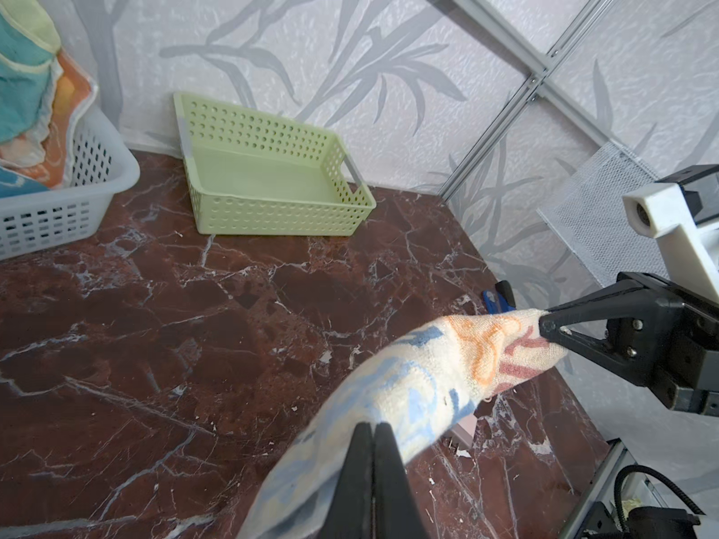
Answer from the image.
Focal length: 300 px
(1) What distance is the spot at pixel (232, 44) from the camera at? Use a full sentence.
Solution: Looking through the camera, the spot at pixel (232, 44) is about 0.459 m away.
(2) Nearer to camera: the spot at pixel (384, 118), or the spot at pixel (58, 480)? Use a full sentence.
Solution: Comparing how far the spot at pixel (384, 118) and the spot at pixel (58, 480) are from the camera, the nearer is the spot at pixel (58, 480).
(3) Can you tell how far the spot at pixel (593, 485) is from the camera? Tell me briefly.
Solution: The depth of the spot at pixel (593, 485) is 0.525 m.
